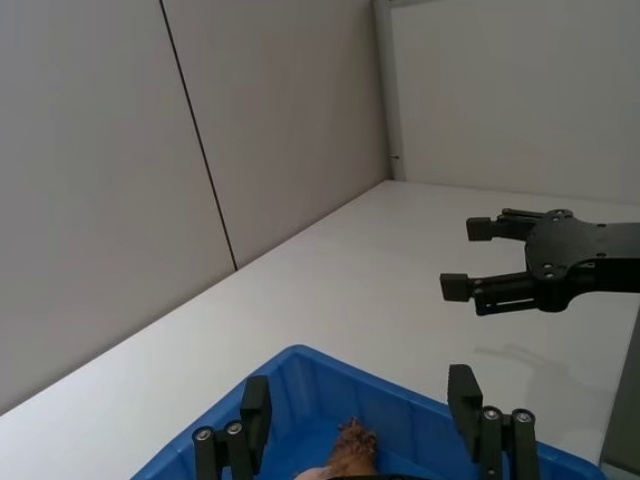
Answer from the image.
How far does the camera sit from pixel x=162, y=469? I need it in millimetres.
282 millimetres
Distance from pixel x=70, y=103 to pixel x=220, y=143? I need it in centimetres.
19.5 centimetres
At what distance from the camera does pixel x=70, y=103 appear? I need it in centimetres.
46.6 centimetres
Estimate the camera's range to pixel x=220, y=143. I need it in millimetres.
617 millimetres
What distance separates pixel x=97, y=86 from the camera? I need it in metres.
0.484 metres
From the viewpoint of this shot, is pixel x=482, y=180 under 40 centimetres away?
No
